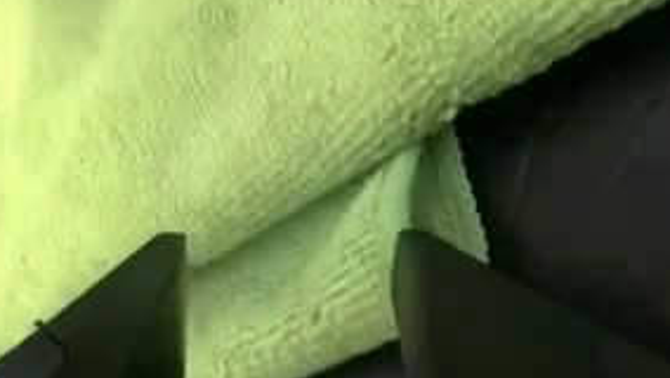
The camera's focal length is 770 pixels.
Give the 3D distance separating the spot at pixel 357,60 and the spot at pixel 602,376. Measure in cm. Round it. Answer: Around 6 centimeters, point to point.
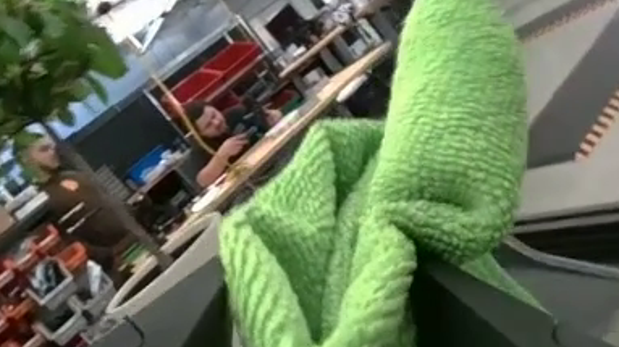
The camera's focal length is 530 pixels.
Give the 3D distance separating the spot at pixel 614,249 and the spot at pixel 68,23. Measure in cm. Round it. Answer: Around 43 centimeters, point to point.
